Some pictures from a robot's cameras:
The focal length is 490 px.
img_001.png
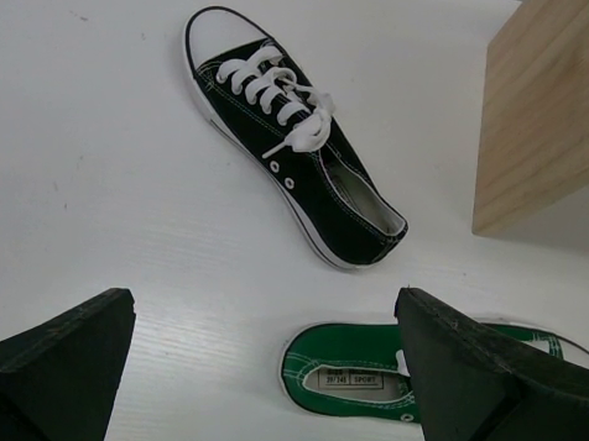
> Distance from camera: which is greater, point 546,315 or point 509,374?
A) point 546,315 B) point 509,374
A)
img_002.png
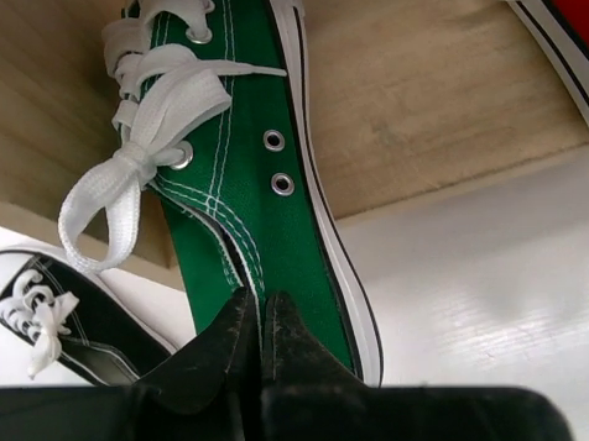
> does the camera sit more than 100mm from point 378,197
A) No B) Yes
B)
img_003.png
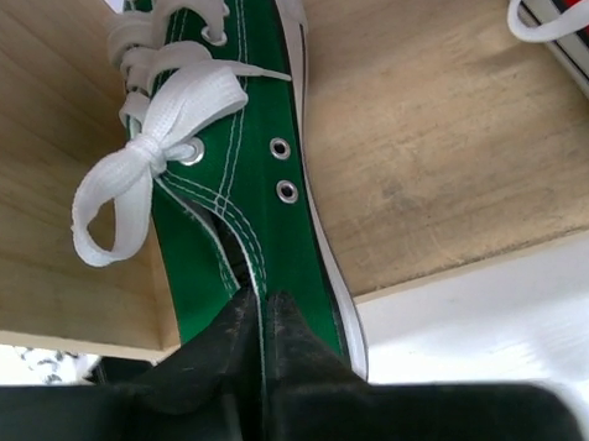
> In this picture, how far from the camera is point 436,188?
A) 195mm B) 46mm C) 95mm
A)
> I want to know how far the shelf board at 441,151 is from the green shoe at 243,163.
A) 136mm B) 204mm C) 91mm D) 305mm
C)
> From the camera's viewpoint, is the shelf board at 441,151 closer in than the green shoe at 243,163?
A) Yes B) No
B)
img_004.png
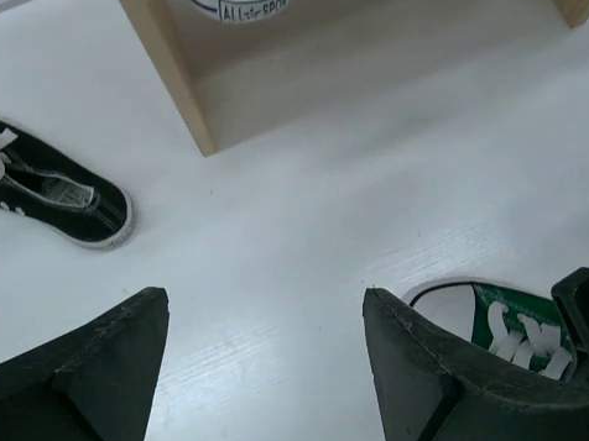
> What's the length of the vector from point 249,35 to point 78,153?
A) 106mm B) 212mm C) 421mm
B)
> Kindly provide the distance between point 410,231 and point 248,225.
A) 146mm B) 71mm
A)
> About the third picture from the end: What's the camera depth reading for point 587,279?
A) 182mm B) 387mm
B)
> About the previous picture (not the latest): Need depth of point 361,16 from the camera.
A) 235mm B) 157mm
A)
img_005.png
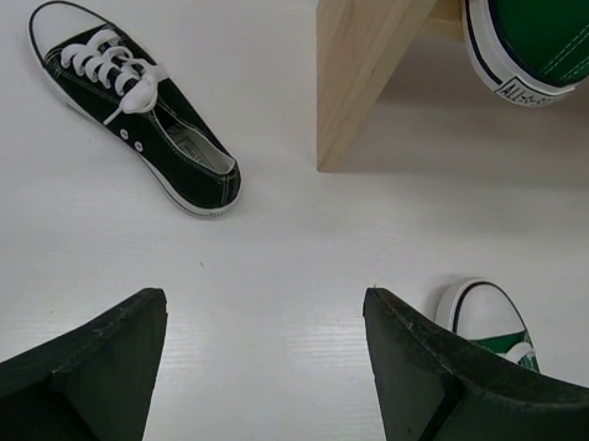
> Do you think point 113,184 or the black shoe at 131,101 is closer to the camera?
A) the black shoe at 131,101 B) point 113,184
A)
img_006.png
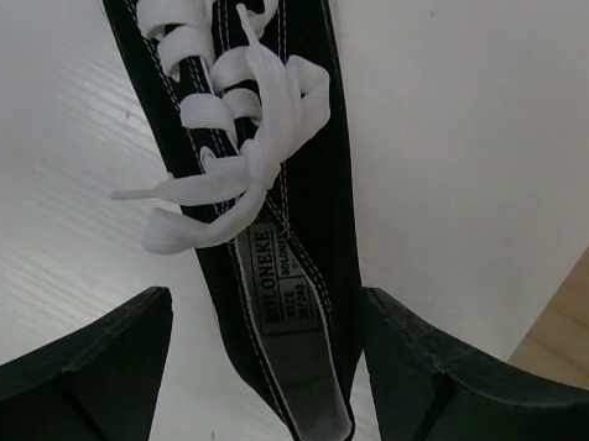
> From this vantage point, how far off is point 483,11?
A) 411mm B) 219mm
B)
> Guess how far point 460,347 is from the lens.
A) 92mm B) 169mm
A)
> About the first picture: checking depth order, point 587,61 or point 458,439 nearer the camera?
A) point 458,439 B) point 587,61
A)
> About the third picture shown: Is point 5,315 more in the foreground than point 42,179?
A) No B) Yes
B)
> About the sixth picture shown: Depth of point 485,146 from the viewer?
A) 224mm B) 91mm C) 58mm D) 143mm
A)
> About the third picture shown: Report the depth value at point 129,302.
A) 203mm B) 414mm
A)
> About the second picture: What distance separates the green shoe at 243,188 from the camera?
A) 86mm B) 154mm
B)
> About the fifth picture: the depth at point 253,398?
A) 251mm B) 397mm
B)
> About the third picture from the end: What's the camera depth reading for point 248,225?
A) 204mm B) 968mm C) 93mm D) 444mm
D)
